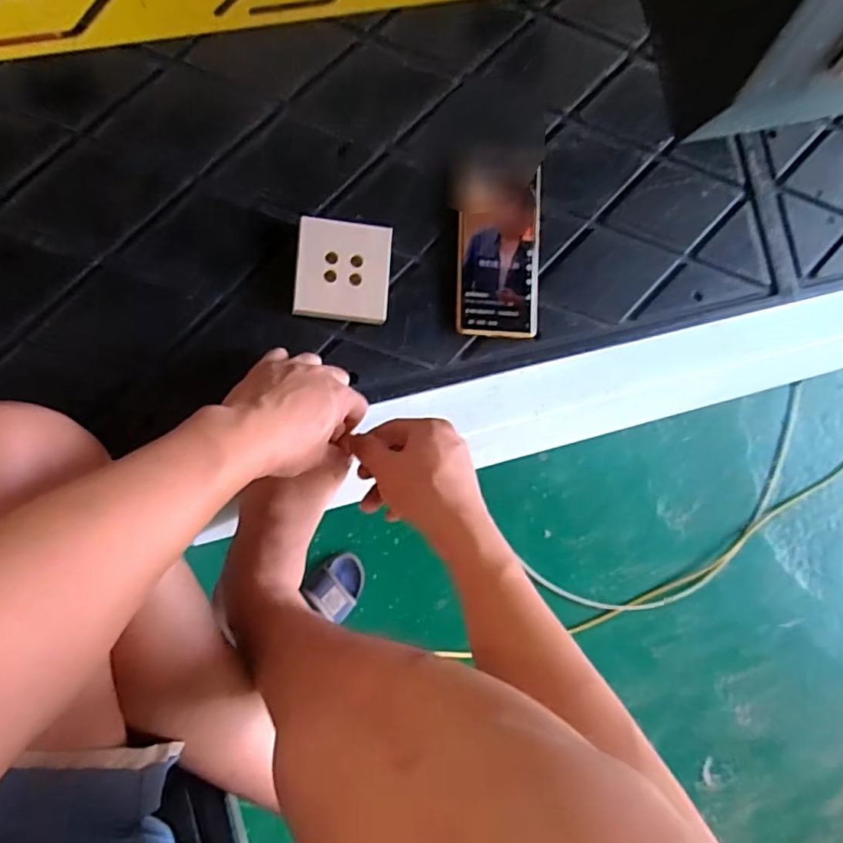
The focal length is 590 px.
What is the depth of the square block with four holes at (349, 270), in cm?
51.4
